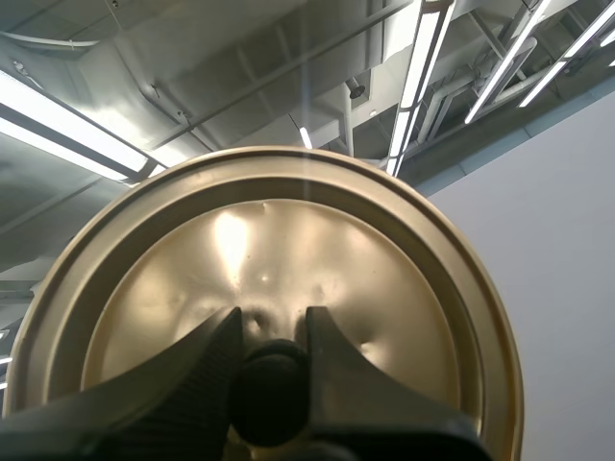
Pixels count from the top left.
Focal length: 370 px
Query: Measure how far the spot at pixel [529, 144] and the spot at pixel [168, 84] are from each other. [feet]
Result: 4.9 ft
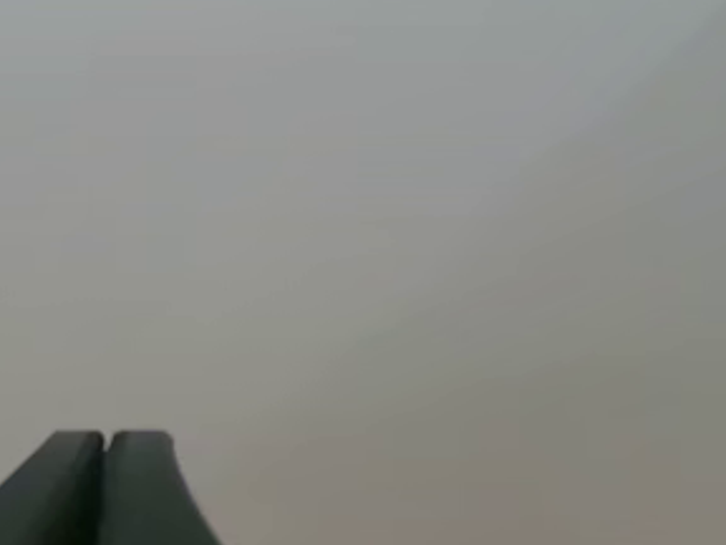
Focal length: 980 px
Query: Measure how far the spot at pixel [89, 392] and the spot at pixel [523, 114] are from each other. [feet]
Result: 0.8 ft
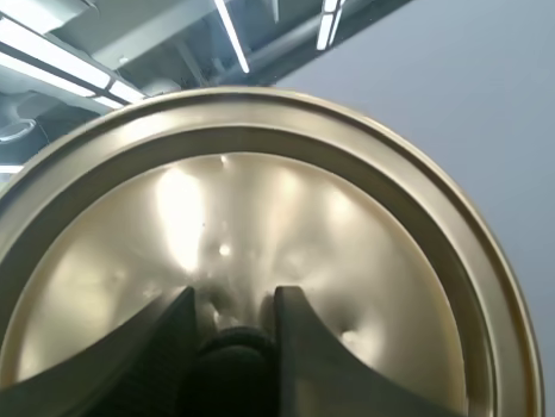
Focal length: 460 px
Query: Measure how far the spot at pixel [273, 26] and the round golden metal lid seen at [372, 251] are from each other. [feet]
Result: 10.3 ft
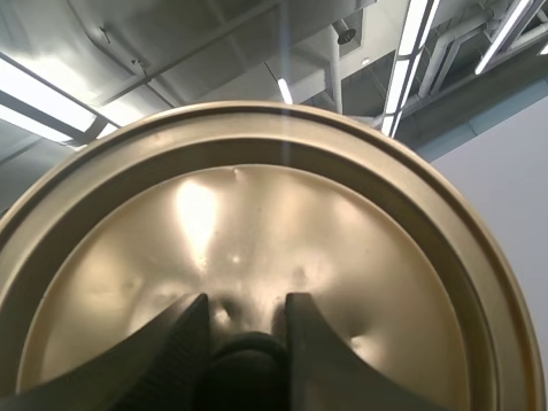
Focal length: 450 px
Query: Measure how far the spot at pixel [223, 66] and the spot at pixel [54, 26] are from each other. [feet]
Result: 2.3 ft
